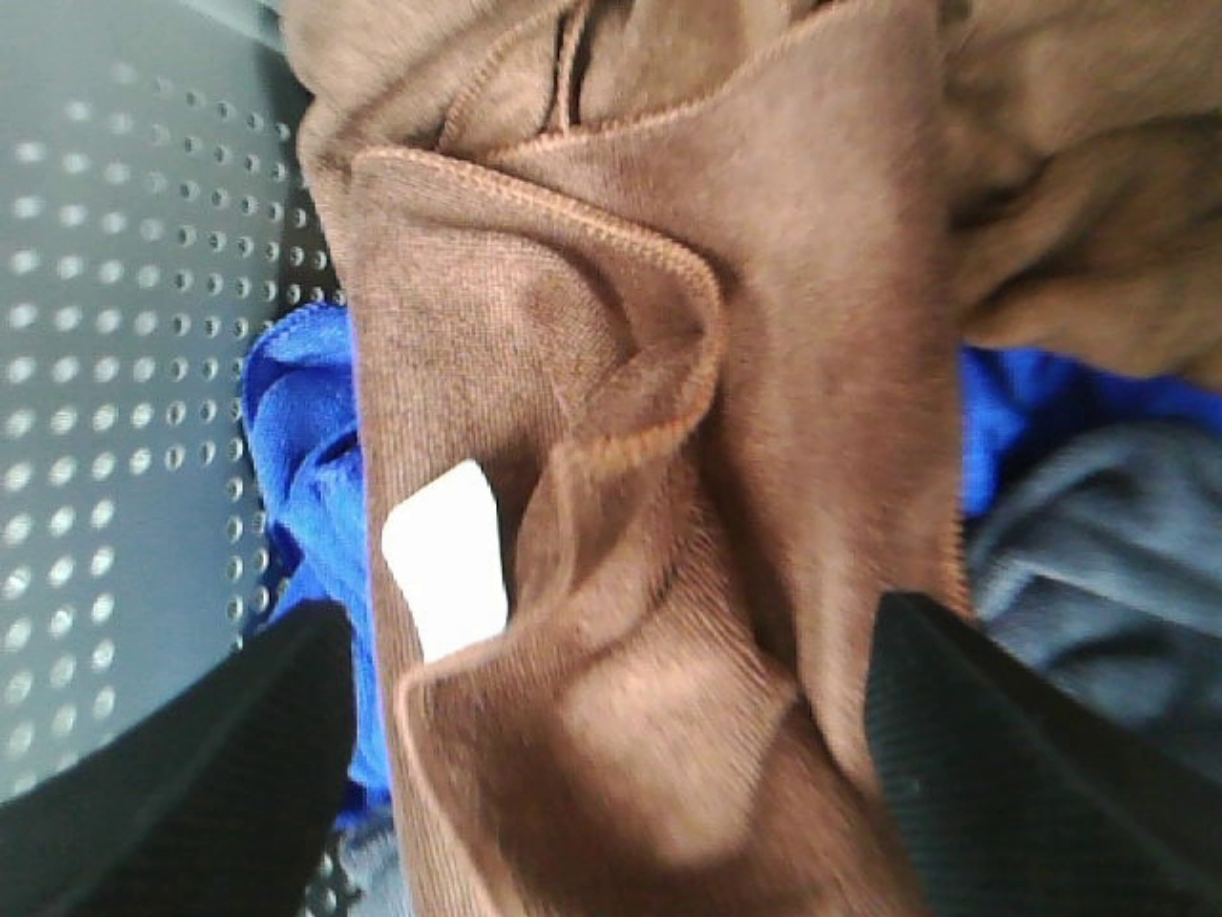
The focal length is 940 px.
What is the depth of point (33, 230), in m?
0.182
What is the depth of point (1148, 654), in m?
0.190
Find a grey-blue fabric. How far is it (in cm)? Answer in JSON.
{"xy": [1108, 537], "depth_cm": 19.2}
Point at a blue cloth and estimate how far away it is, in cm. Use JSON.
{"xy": [308, 440], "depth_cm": 23.0}
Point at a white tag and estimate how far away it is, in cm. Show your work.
Pixel: (443, 558)
Endpoints: (422, 488), (485, 640)
Apparent span = √((485 - 422)² + (640 - 488)²) = 165 px
True span ≈ 3.4 cm
Depth = focal length × true span / apparent span = 940 × 3.4 / 165 = 19.4 cm
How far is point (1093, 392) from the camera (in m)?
0.204
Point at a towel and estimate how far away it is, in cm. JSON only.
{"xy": [631, 383], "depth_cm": 18.8}
